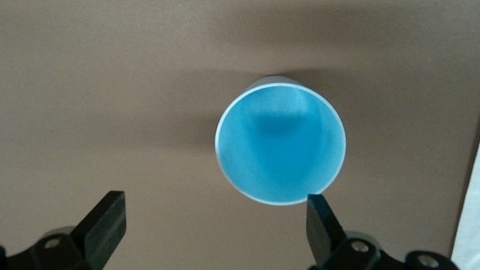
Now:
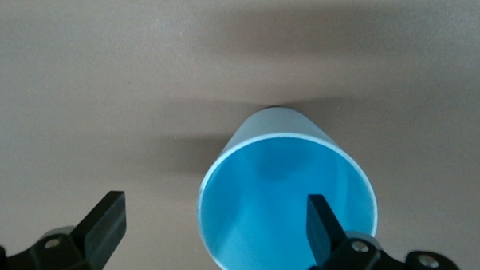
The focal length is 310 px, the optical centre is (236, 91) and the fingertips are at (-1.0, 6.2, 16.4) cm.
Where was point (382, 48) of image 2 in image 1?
[371, 39]
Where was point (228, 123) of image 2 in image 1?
[234, 90]
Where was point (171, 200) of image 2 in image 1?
[185, 156]
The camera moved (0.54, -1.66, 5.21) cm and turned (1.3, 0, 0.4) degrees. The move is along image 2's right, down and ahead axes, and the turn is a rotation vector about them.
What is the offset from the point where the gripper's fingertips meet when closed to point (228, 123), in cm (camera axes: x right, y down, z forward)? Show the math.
In image 1: (234, 90)
Lens distortion: small
With the camera's turn undone = (234, 90) rotated by (-1.3, 0, -0.4) degrees = (234, 97)
Disparity in y = 97 - 123 = -26 px
Pixels from centre = 97 - 91 = 6 px
Depth = (focal length * move down - pixels from centre * move ahead) / disparity = (310 * (-1.66) - 6 * 5.21) / (-26) = (-514.6 - 31.26) / (-26) = -545.86 / (-26) = 21.0 cm
Right of the camera = (x - centre x) * depth / focal length = (228 - 236) * 21.0 / 310 = -0.5 cm
Down from the camera = (y - centre y) * depth / focal length = (123 - 91) * 21.0 / 310 = 2.2 cm
Offset = (right, down, depth) - fingertips = (-0.5, 2.2, 21.0) - (-1.0, 6.2, 16.4) = (0.5, -4.0, 4.6) cm
If I closed now, would that point be between the fingertips? no
